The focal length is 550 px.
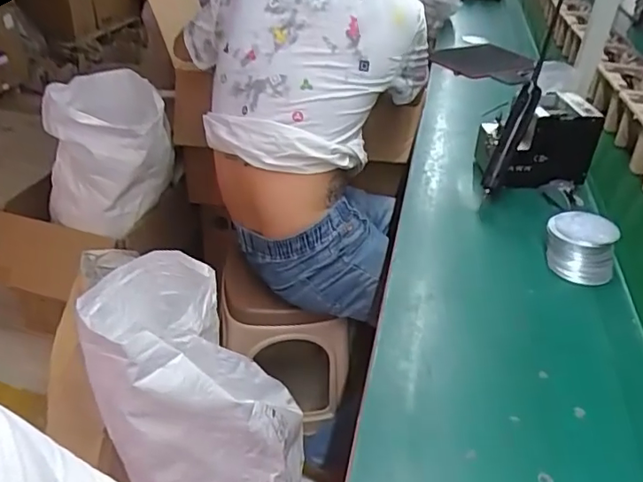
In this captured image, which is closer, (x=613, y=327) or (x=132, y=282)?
(x=613, y=327)

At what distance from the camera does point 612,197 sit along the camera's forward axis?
1.22 m

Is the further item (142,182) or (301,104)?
(142,182)

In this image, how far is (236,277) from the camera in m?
1.63

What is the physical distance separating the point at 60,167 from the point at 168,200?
12.41 inches

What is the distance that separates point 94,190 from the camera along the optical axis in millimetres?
1359

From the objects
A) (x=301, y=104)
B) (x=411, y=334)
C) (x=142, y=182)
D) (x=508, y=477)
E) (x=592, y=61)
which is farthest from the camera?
(x=142, y=182)

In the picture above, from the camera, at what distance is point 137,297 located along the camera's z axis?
100.6 centimetres

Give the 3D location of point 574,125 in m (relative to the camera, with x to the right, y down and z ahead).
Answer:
(0.465, -0.212, 1.011)

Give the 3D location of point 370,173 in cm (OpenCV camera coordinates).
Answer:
(12.2, -16.8, 136.5)

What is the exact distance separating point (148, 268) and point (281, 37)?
48.0cm

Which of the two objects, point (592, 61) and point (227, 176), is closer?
point (227, 176)

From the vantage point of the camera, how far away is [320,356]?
1.57 m

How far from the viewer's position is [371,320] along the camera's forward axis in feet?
3.70

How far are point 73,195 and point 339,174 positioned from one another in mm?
743

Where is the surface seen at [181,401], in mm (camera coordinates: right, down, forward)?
(-198, 227, 775)

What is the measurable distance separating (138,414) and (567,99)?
94.1 cm

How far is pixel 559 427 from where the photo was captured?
0.60m

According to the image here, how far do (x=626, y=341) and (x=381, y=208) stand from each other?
711 millimetres

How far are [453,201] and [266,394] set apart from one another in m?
0.52

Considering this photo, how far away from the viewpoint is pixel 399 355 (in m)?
0.67

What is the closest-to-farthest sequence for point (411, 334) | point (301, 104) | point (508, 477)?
point (508, 477), point (411, 334), point (301, 104)

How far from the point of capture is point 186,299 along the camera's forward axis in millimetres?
1041
